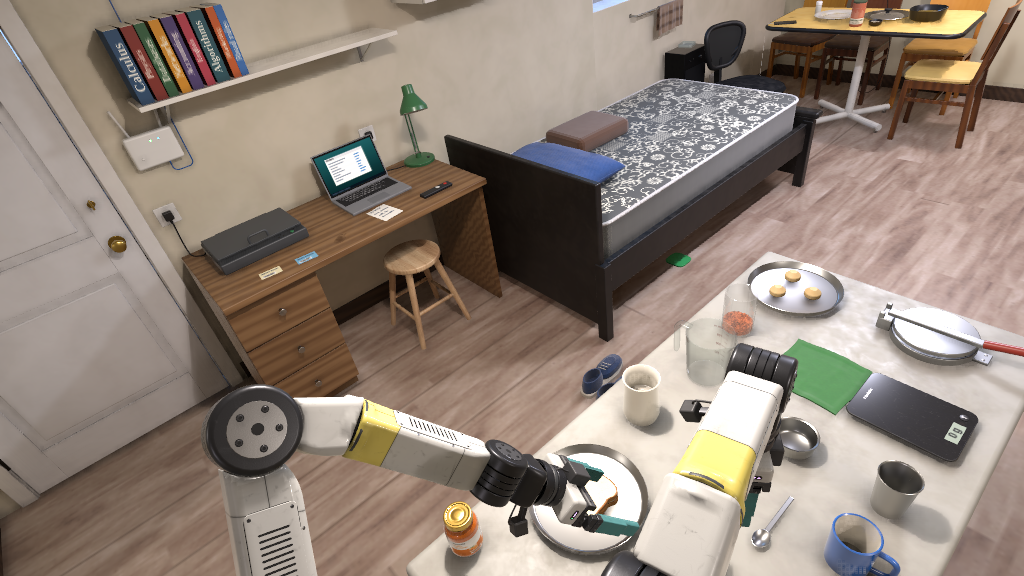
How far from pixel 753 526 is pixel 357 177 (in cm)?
228.6

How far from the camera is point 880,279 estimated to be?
2782mm

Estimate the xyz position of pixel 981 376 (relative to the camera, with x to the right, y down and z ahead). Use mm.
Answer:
(1143, 215, 1318)

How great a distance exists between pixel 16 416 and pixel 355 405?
8.011 feet

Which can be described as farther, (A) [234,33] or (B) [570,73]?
(B) [570,73]

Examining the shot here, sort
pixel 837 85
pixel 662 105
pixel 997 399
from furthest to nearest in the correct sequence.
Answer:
1. pixel 837 85
2. pixel 662 105
3. pixel 997 399

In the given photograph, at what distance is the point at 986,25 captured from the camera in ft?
13.498

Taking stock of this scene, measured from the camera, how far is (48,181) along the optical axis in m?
2.028

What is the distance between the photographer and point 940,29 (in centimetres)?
350.2

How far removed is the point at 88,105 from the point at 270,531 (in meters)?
2.148

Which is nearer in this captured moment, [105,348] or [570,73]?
[105,348]

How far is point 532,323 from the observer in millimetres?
2884

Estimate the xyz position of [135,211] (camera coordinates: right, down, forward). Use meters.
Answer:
(-1.551, -0.315, 2.231)

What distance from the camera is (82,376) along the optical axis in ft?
7.675

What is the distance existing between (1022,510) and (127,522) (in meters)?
3.304

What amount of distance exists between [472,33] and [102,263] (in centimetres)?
210.2

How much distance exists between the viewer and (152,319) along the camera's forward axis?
244.0 cm

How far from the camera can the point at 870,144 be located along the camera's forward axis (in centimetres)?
397.1

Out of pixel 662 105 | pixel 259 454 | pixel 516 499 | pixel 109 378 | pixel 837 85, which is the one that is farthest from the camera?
pixel 837 85

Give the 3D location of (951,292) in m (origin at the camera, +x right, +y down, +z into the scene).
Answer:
(2.139, 0.022, 2.636)

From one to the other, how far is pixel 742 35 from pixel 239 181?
3677 millimetres

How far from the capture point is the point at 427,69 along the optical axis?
2883mm

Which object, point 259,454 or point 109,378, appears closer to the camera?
point 259,454
